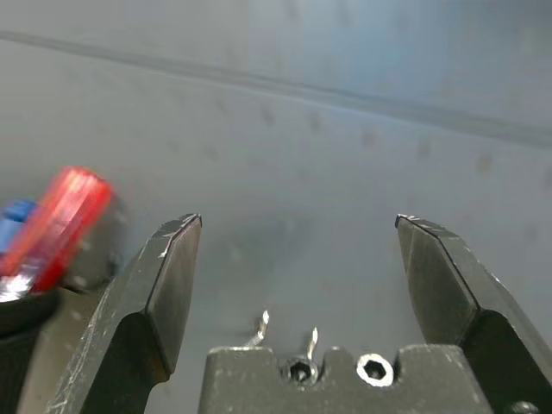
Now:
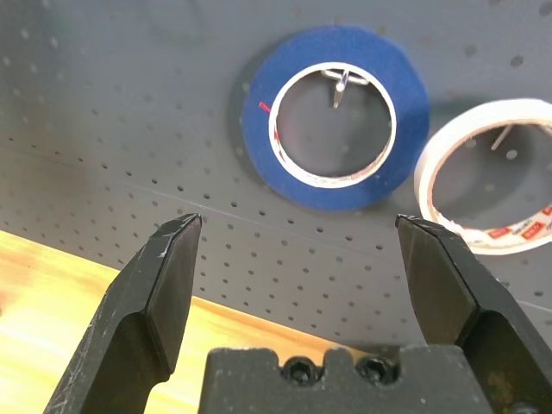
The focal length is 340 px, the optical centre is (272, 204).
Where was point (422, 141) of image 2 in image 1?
out of view
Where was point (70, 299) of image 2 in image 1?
out of view
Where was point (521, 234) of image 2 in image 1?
out of view
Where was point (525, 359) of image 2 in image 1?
on the gripper
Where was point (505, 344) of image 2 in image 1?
on the gripper
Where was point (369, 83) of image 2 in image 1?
out of view
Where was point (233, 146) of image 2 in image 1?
out of view
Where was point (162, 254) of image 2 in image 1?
on the gripper
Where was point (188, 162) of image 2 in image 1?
out of view
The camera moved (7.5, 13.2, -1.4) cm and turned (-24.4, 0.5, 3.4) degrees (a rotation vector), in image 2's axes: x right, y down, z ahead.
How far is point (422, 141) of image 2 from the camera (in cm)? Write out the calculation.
In image 1: out of view, so can't triangulate
Depth ≈ 20.3 cm
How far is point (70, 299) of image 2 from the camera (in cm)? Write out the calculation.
In image 1: out of view, so can't triangulate
Depth ≈ 33.5 cm
